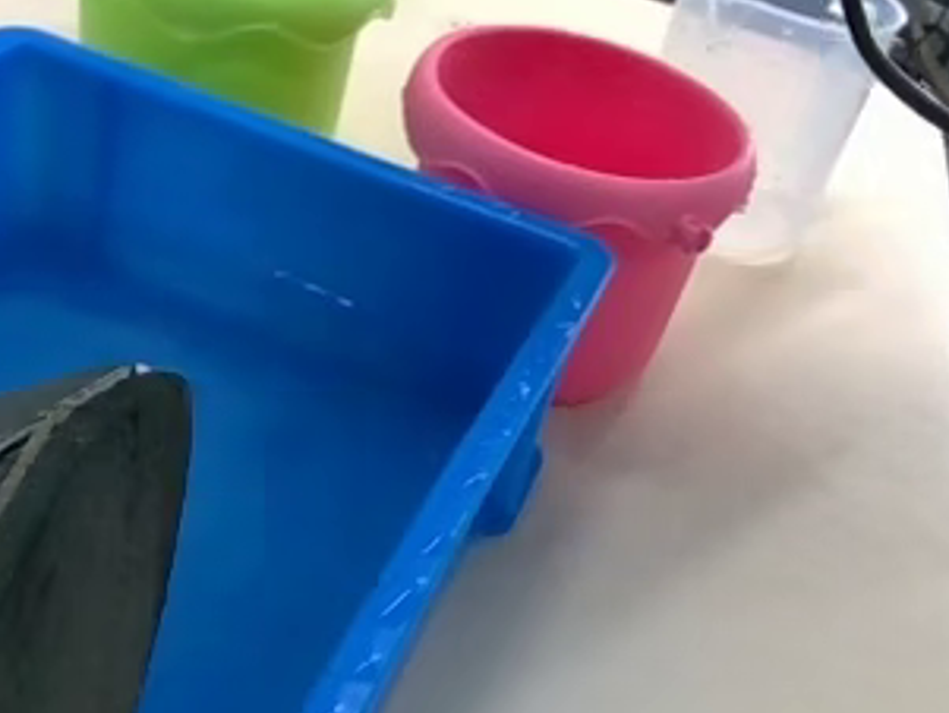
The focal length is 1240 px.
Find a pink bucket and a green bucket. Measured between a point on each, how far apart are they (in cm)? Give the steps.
Pink bucket: pixel (584, 134), depth: about 39.3 cm
Green bucket: pixel (247, 17), depth: about 36.2 cm
Offset across the image: about 10.4 cm
Depth offset = 39.3 - 36.2 = 3.1 cm
Straight-line distance = sqrt(offset across the image^2 + depth offset^2) = sqrt(10.4^2 + 3.1^2) = 10.9 cm
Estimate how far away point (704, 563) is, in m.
0.335
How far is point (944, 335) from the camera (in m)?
0.475
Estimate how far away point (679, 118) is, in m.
0.375
